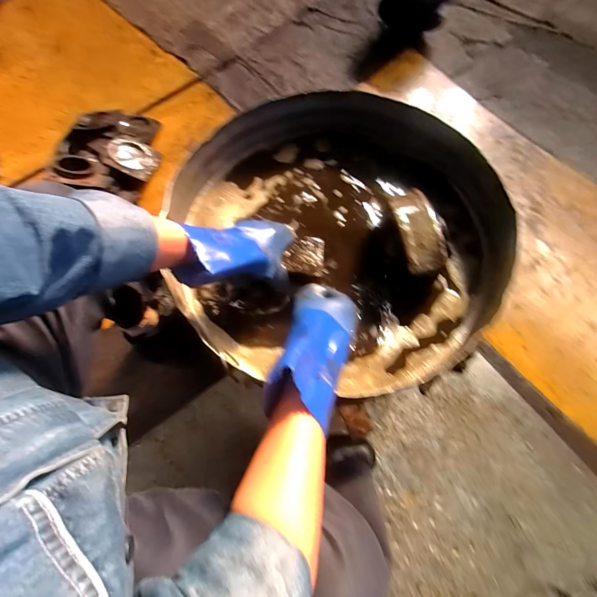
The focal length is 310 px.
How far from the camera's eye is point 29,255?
0.253 metres

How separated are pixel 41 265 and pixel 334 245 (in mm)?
454

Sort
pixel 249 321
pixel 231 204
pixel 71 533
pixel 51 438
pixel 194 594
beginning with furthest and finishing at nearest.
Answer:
pixel 231 204, pixel 249 321, pixel 51 438, pixel 194 594, pixel 71 533

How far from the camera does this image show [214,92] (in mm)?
1227

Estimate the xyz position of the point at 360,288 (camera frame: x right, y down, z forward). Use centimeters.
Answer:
(11.4, -1.8, 57.3)

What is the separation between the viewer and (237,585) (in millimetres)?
210

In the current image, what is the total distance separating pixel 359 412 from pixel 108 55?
1860mm

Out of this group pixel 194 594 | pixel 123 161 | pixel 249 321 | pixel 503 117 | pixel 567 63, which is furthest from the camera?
pixel 567 63

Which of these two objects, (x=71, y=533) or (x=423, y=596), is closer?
(x=71, y=533)

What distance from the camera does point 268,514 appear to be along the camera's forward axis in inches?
10.04

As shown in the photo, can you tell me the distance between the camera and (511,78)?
124.9cm

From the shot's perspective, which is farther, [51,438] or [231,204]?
[231,204]

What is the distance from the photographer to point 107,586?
0.582 ft

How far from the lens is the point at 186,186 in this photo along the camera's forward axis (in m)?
0.609

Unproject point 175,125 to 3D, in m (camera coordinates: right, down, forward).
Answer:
(-0.494, -0.695, 1.248)

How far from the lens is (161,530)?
34.5 cm

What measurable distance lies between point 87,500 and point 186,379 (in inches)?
25.71

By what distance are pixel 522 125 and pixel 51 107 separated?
1.891 meters

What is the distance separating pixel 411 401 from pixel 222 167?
69.9 centimetres

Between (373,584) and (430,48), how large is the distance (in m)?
1.736

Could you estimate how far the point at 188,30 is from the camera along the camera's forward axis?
1.501 m

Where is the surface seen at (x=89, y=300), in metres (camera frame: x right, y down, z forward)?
(-0.314, 0.003, 0.467)
